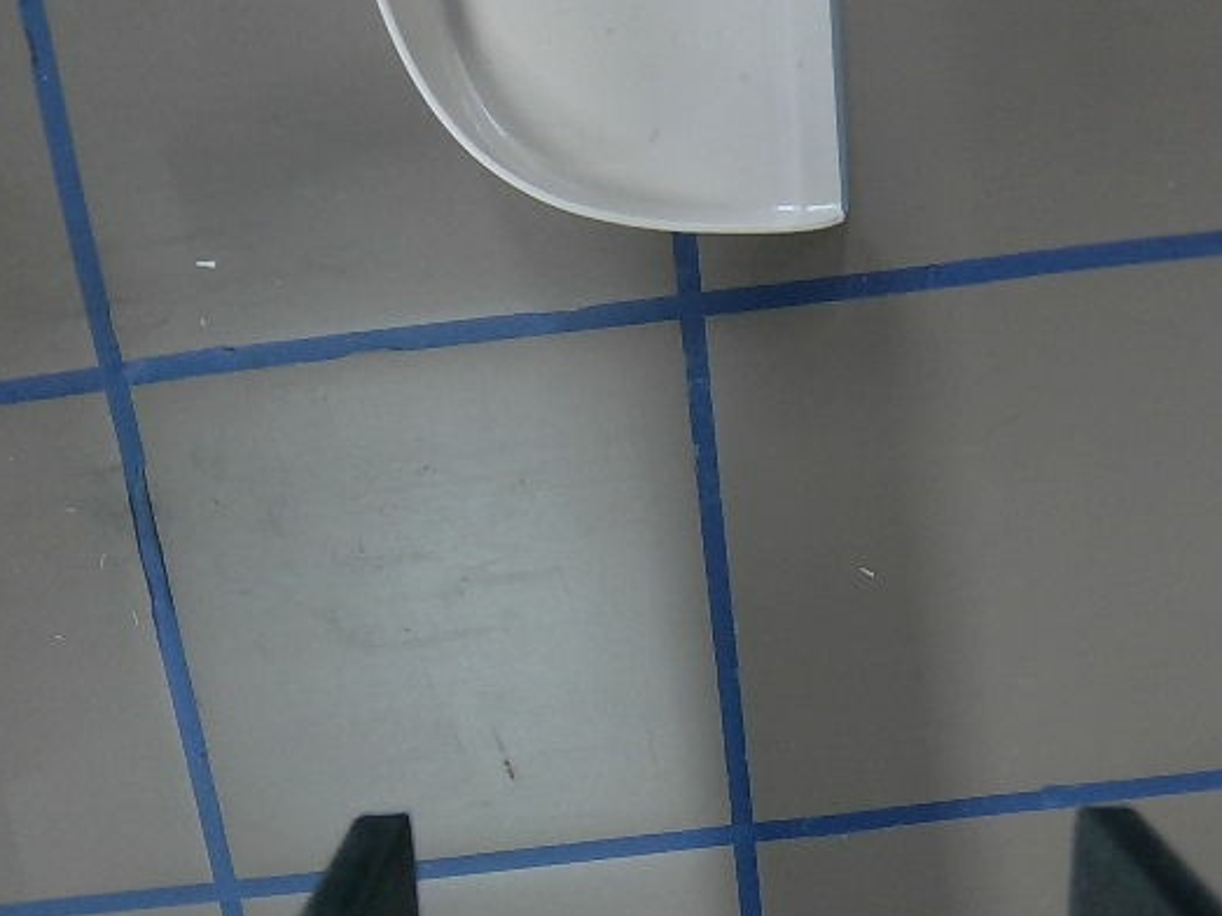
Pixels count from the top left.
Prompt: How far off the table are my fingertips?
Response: ~12.3in

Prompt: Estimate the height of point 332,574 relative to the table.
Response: ~0.0in

